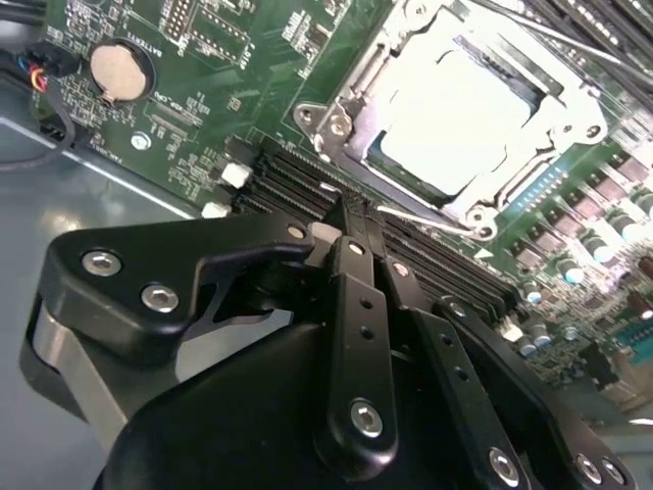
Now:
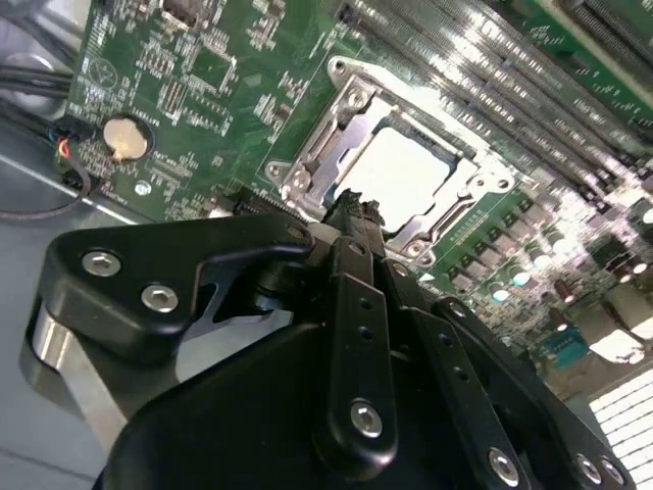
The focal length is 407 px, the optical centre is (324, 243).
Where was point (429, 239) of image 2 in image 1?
[493, 204]
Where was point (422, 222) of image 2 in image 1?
[488, 181]
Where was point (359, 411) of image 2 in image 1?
on the gripper
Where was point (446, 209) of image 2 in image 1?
[520, 166]
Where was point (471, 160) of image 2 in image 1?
[558, 99]
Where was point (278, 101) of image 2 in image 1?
[313, 21]
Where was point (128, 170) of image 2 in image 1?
[122, 118]
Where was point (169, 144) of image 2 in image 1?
[174, 82]
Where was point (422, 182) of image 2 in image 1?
[494, 128]
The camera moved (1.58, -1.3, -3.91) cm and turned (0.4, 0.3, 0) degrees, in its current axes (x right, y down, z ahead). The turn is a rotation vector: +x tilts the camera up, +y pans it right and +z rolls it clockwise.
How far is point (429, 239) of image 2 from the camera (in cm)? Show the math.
Same point in image 1: (493, 204)
Lens distortion: small
With the camera's turn undone = (493, 204) rotated by (-0.4, -0.3, 0) degrees = (490, 207)
Shift in x = 490 − 429 = 61 px
Pixels from centre = 490 − 324 = 166 px
Depth = (focal length × move right − pixels from centre × move ahead) / shift = (407 × 1.58 − 166 × (-3.91)) / 61 = (643.06 − (-649.06)) / 61 = 1292.12 / 61 = 21.2 cm
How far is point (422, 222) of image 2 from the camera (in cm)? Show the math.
Same point in image 1: (488, 181)
Lens distortion: small
With the camera's turn undone = (488, 181) rotated by (-0.4, -0.3, 0) degrees = (485, 184)
Shift in x = 485 − 422 = 63 px
Pixels from centre = 485 − 324 = 161 px
Depth = (focal length × move right − pixels from centre × move ahead) / shift = (407 × 1.58 − 161 × (-3.91)) / 63 = (643.06 − (-629.51)) / 63 = 1272.57 / 63 = 20.2 cm
